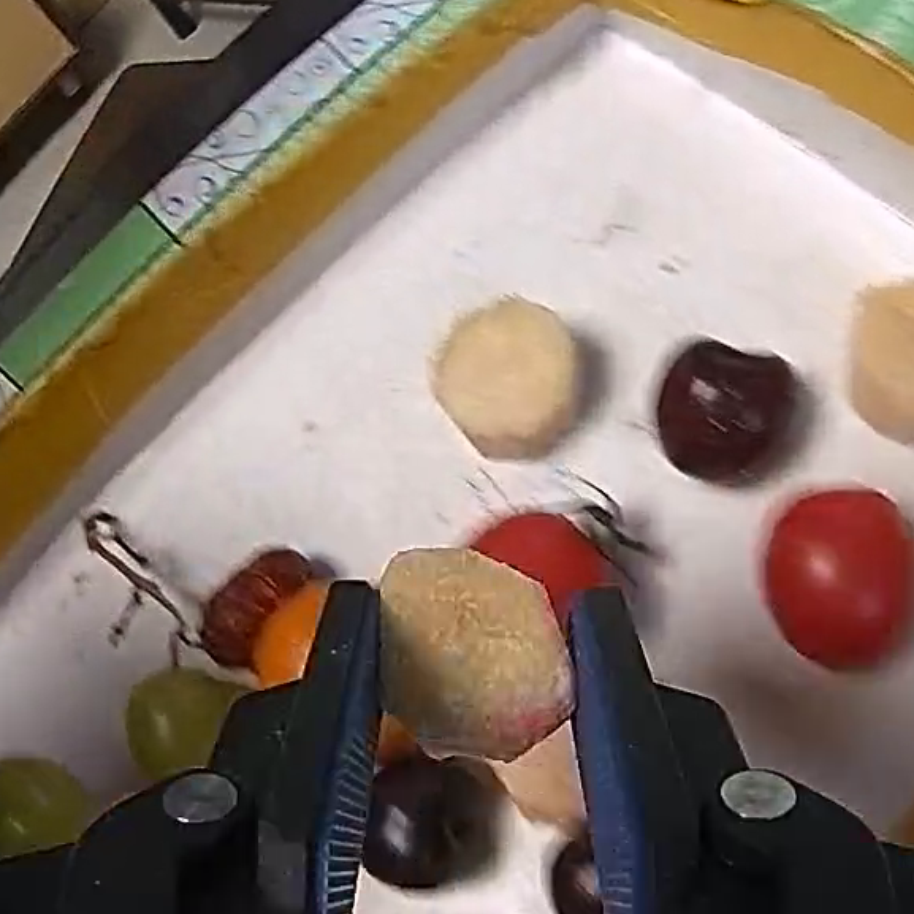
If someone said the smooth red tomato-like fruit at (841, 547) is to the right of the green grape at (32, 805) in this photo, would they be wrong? No.
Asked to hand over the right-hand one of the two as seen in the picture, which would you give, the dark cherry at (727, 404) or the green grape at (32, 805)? The dark cherry.
